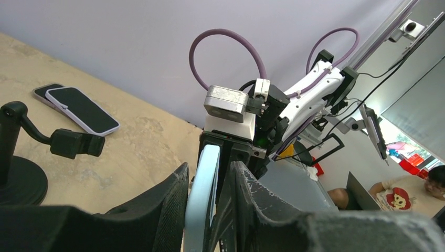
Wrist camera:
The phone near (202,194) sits 2.5cm from the gripper's fingertips.
